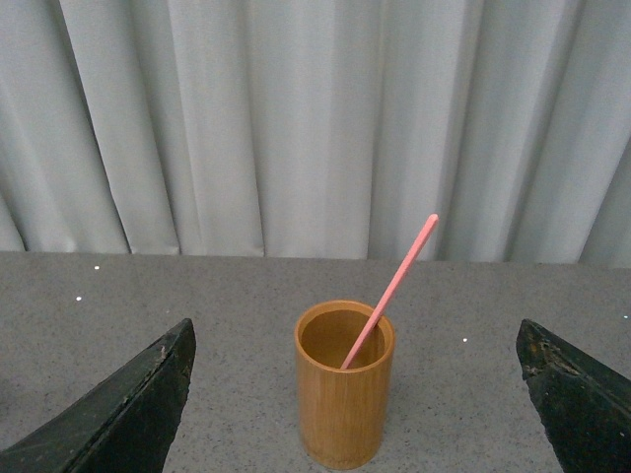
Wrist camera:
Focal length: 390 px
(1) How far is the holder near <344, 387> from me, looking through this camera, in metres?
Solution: It's 0.291 metres away.
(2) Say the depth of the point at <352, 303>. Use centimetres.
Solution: It's roughly 34.7 centimetres from the lens.
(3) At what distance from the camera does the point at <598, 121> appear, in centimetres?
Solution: Around 54.5 centimetres.
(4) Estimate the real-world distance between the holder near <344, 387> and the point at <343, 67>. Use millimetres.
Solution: Around 388 millimetres.
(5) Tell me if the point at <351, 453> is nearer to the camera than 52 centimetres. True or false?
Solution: True.
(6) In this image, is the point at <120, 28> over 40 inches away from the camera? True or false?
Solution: False.
